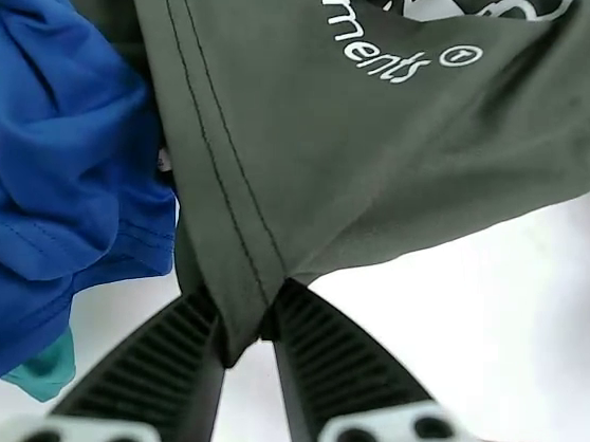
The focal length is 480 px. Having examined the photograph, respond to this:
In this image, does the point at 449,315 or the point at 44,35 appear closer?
the point at 44,35

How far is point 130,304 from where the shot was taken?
0.862ft

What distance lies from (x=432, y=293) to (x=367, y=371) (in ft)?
0.559

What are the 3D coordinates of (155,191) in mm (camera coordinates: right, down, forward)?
(-68, -14, 230)

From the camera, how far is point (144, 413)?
0.268 feet

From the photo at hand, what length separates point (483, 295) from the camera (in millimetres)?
251

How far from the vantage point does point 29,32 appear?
17.3 cm

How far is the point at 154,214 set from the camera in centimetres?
23.6

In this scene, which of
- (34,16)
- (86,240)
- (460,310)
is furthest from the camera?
(460,310)

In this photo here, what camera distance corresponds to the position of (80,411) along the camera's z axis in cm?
8.0

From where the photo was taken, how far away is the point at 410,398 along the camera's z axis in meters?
0.086

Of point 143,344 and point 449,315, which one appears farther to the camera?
point 449,315

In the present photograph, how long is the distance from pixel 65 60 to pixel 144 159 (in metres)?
0.052

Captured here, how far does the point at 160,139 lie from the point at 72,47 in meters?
0.050

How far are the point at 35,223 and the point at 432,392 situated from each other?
217mm

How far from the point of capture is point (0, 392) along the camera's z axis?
28.3 cm

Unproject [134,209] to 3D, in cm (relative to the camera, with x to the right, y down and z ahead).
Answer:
(-7.9, -0.5, 23.3)

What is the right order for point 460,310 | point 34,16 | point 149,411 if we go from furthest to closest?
point 460,310 → point 34,16 → point 149,411

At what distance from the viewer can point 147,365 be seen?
0.302ft

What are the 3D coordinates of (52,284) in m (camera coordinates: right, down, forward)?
(-0.114, 0.030, 0.222)
